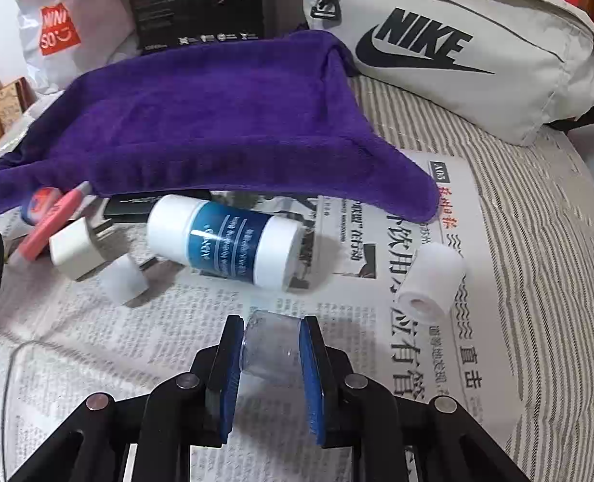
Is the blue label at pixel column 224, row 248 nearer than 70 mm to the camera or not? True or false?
false
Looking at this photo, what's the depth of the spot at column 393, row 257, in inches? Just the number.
6.4
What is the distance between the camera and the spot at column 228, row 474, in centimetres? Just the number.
9.6
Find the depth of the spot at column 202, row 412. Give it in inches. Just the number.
2.6
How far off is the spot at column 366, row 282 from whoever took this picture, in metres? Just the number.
0.155
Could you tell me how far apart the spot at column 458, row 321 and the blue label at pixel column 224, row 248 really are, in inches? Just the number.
5.0
